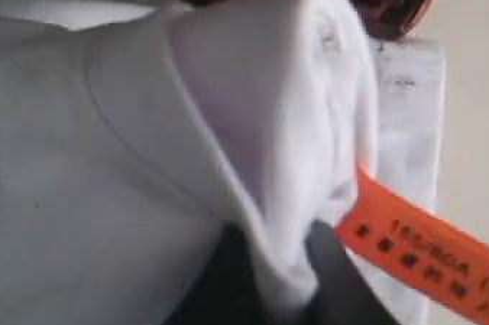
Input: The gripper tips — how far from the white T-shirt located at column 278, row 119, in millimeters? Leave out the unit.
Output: 28
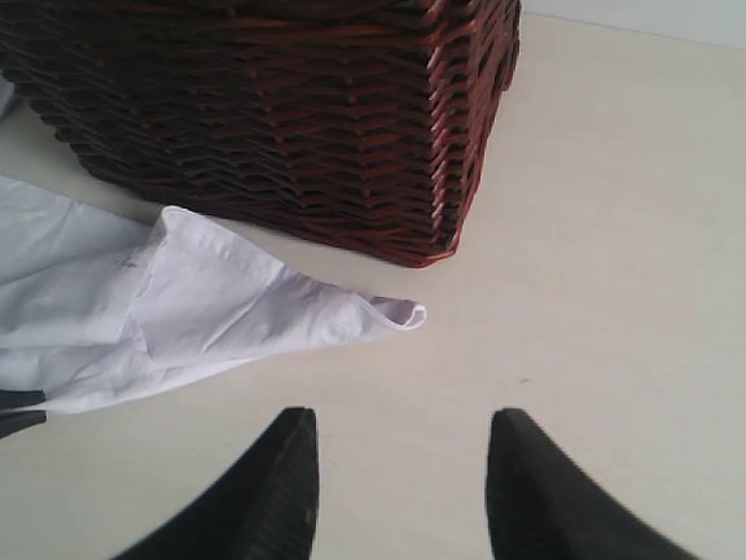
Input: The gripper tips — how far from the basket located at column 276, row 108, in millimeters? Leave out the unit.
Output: 232
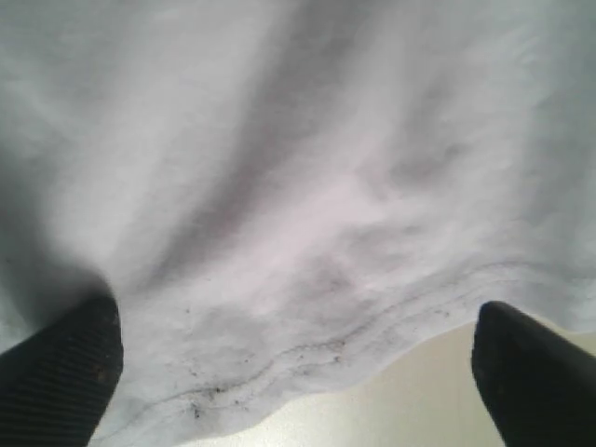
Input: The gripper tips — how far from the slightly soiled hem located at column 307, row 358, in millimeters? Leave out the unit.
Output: 33
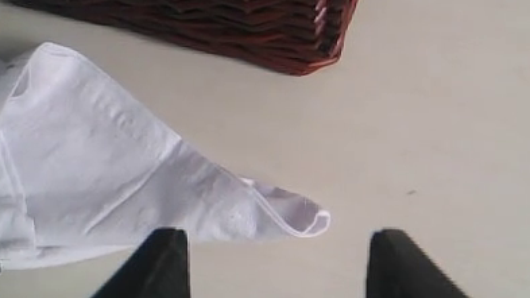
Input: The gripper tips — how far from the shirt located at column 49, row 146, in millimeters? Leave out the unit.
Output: 333
